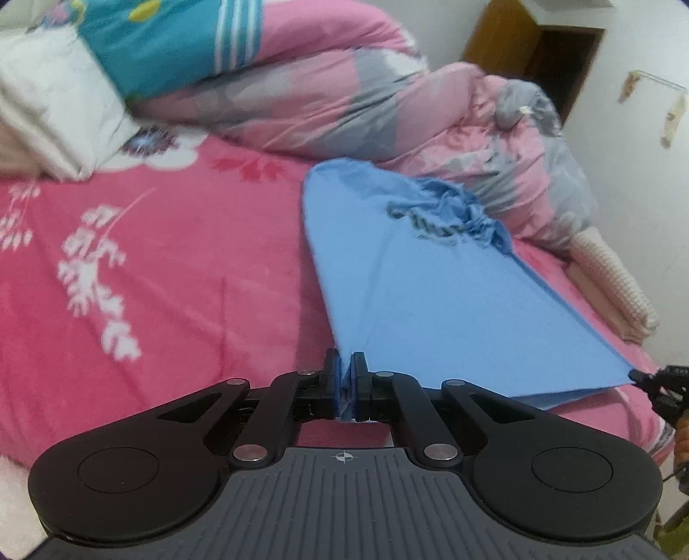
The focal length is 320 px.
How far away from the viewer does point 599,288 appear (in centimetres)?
62.9

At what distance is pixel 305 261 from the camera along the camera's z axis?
320 millimetres

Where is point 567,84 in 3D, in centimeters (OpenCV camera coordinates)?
(154.0, -138.5, 150.7)

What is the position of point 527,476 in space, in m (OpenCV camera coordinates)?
(0.039, 0.041, 0.052)

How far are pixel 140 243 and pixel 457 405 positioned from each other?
0.275 m

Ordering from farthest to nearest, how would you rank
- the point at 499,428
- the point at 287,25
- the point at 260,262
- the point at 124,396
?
the point at 287,25 > the point at 260,262 > the point at 124,396 > the point at 499,428

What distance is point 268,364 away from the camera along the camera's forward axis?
0.689 feet

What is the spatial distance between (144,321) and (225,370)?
0.067m

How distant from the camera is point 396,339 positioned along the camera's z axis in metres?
0.256

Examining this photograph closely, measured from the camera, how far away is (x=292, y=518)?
0.048 metres

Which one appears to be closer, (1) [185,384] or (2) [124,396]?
(2) [124,396]

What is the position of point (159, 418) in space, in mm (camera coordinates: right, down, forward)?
(-51, 37, 73)

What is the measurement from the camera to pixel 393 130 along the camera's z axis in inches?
22.47

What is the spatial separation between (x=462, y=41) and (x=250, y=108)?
7.288 ft

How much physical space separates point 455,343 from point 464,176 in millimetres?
464

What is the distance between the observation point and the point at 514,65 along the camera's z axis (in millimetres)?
1823

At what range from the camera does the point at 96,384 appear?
0.141m

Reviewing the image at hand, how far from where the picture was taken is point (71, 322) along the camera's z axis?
15.8 centimetres

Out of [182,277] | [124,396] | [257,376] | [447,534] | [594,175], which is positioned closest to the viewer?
[447,534]

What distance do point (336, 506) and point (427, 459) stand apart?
0.078 feet

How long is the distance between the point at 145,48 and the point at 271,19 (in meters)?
0.218

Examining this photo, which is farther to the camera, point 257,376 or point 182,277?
point 182,277

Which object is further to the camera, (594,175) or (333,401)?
(594,175)
